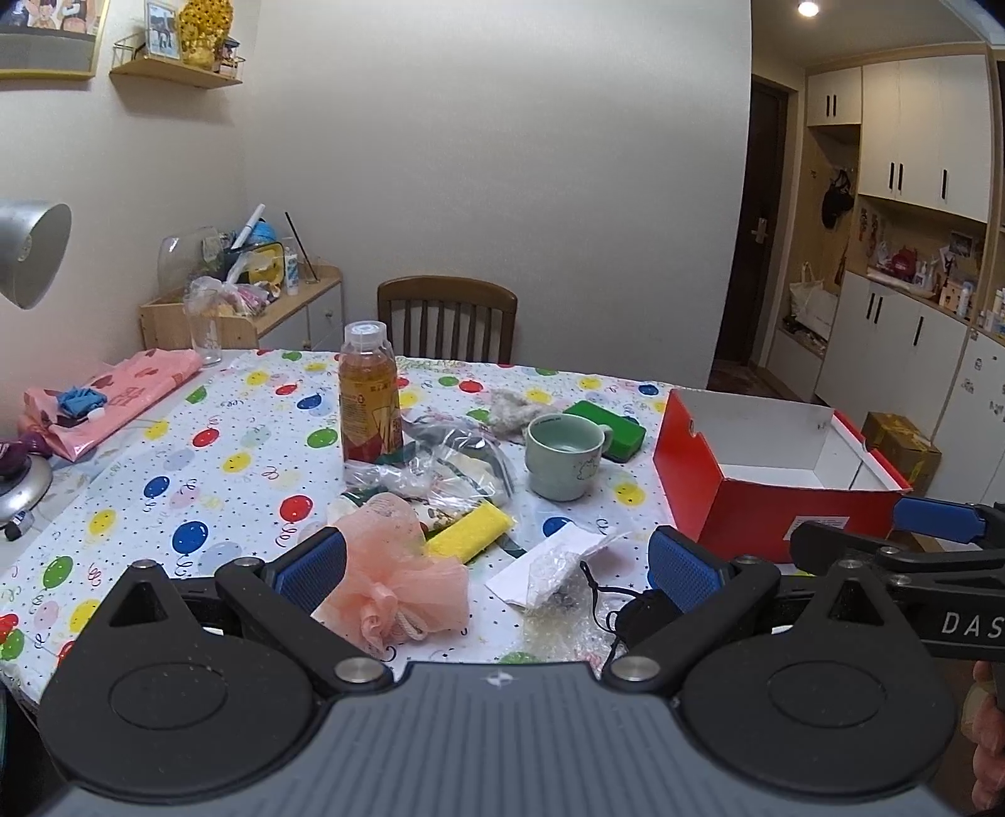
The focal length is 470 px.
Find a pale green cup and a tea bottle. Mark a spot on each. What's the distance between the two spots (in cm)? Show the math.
Pale green cup: at (563, 456), depth ≈ 47.5 cm
Tea bottle: at (369, 393), depth ≈ 45.6 cm
Gap across the image ≈ 20.4 cm
Depth gap = 47.5 − 45.6 = 1.9 cm
Distance = √(gap across the image² + depth gap²) = √(20.4² + 1.9²) = 20.5 cm
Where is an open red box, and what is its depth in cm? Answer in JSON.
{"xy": [764, 497], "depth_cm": 38.0}
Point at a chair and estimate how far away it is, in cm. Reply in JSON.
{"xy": [448, 318], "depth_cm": 144.1}
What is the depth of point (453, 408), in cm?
69.5
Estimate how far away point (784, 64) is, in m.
1.942
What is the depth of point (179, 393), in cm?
68.4
